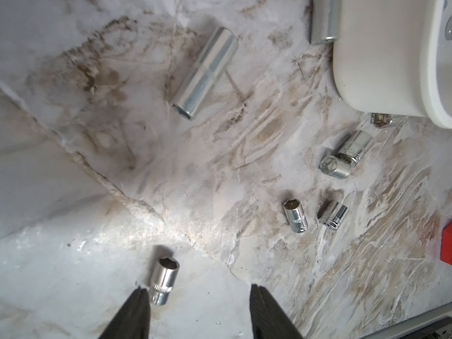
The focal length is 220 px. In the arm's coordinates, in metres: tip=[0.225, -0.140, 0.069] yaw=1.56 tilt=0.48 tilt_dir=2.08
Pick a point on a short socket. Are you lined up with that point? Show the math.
Short socket: pixel (166, 266)
Spot straight below the gripper: (165, 234)
Offset right in the image ≈ -0.003 m
Offset up in the image ≈ -0.015 m
Image right, in the arm's axes = (cos(yaw), sin(yaw)) = (cos(1.56), sin(1.56)) = (0.011, 1.000)
Image up, in the arm's axes = (-sin(yaw), cos(yaw)) = (-1.000, 0.011)
Move = offset right × image right + offset up × image up = -0.003 × (0.011, 1.000) + (-0.015) × (-1.000, 0.011) = (0.015, -0.003) m
New position = tip + move = (0.225, -0.140) + (0.015, -0.003) = (0.240, -0.143) m
Length of the move = √(0.015² + (-0.003)²) = 0.015 m
Lined up (within 0.02 m)? 0.015 < 0.02, so yes
